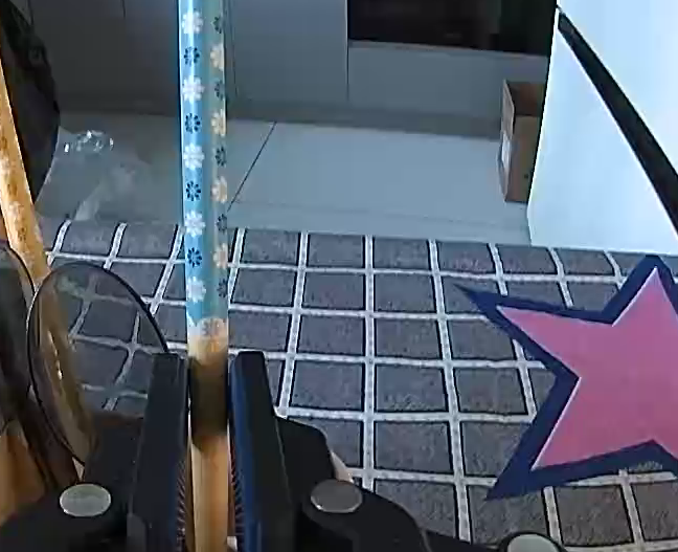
Seen from the camera, the spot at (129, 10) lies at a depth of 1718 mm.
Looking through the camera, the spot at (658, 370) is about 339 mm away.
From the spot at (388, 78) to the spot at (129, 10) it is 793 mm.
Of the spot at (587, 327) and the spot at (336, 399), the more remote from the camera is the spot at (587, 327).
Checking the spot at (388, 78) against the spot at (281, 438), the one with less depth is the spot at (281, 438).
The depth of the spot at (430, 470) is 287 mm.
In the real scene, the spot at (430, 470) and the spot at (336, 399) are separated by 62 mm, point to point.
